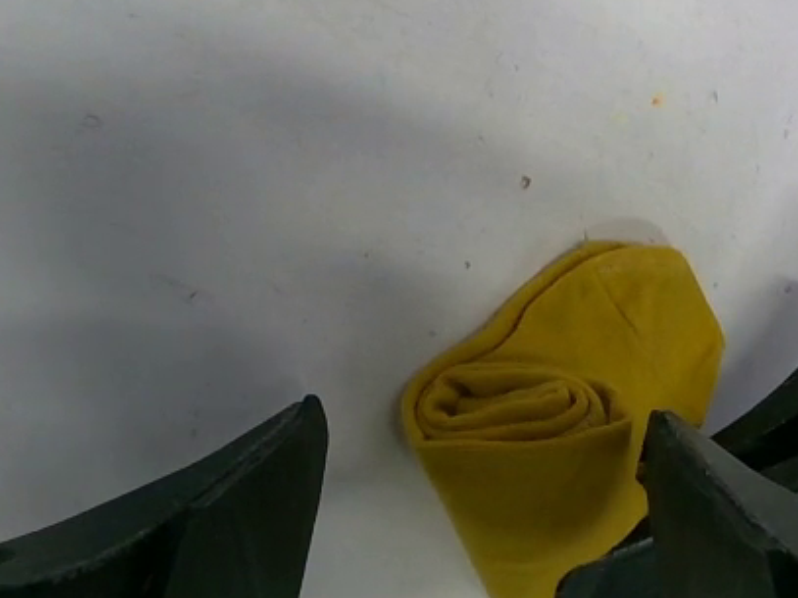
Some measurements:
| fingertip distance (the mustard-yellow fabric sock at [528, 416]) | 0.9 in. |
